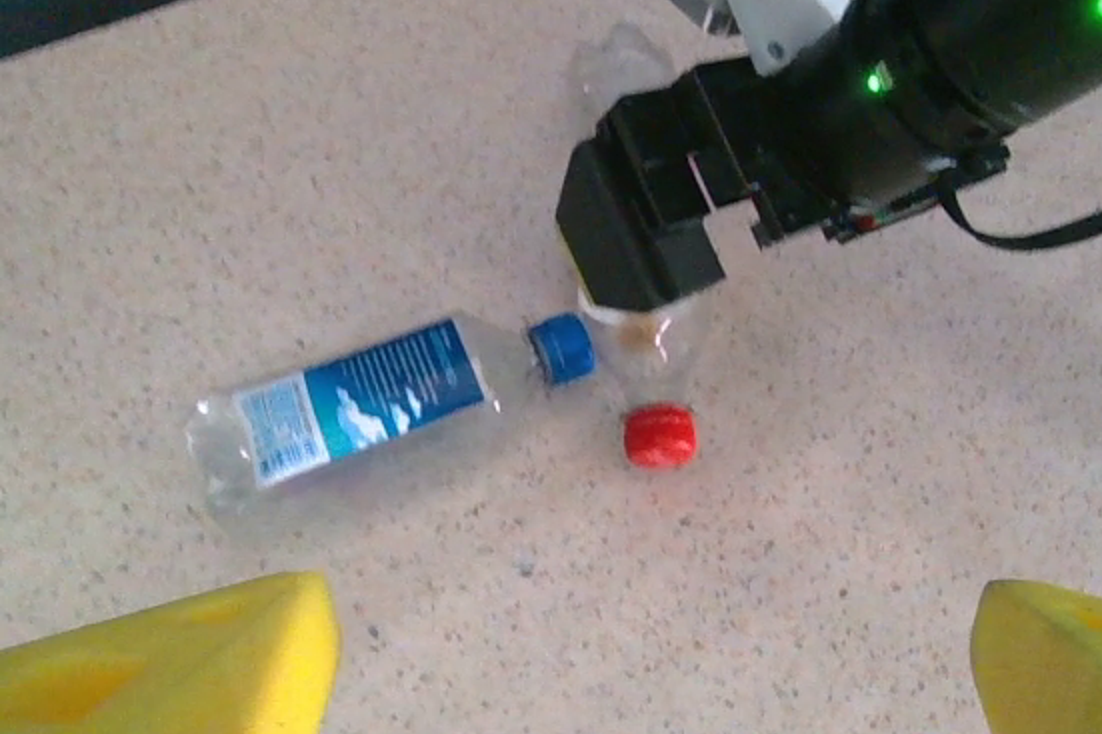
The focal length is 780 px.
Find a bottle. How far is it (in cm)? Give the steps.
Location: (451, 381)
Edges: (201, 467), (589, 340)
Apparent size = sqrt((589 - 201)^2 + (467 - 340)^2) = 408 px
True size ≈ 16.0 cm
Distance from the camera = focal length * true size / apparent size = 780 * 16.0 / 408 = 30.6 cm
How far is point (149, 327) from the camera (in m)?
0.368
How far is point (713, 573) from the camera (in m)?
0.334
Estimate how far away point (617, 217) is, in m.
0.247
